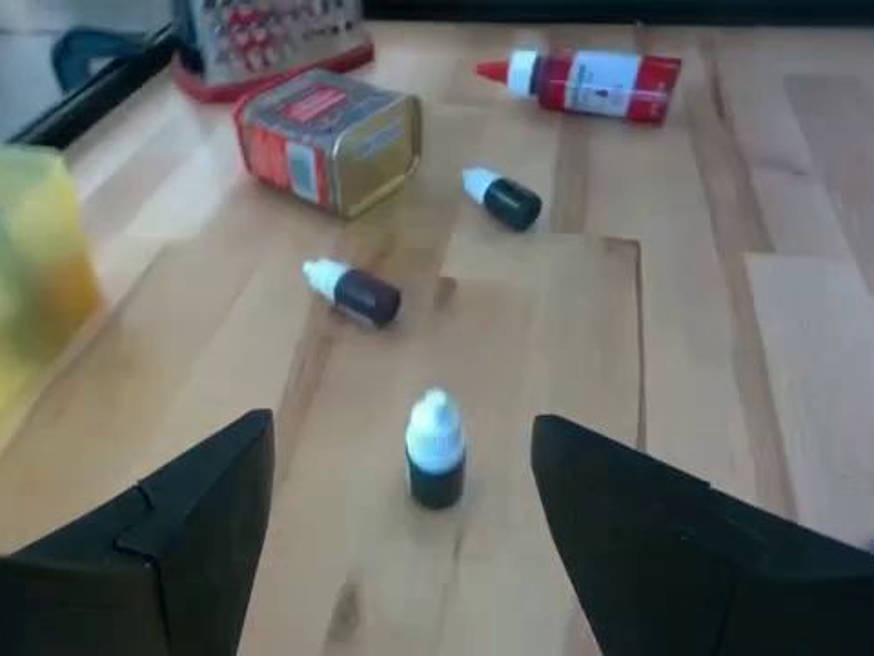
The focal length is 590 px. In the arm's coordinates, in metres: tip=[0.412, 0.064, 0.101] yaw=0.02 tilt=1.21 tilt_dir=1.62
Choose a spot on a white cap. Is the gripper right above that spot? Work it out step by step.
White cap: at (436, 449)
Where the gripper would land: (408, 638)
Gap right in the image ≈ 0.011 m
Gap up in the image ≈ 0.039 m
Image right, in the arm's axes = (cos(yaw), sin(yaw)) = (cos(0.02), sin(0.02)) = (1.000, 0.020)
Image up, in the arm's axes = (-sin(yaw), cos(yaw)) = (-0.020, 1.000)
Move = gap right × image right + gap up × image up = 0.011 × (1.000, 0.020) + 0.039 × (-0.020, 1.000) = (0.010, 0.039) m
Target = tip + move = (0.412, 0.064) + (0.010, 0.039) = (0.422, 0.103) m
Length of the move = √(0.010² + 0.039²) = 0.040 m
Lined up (within 0.02 m)? 0.040 ≥ 0.02, so no
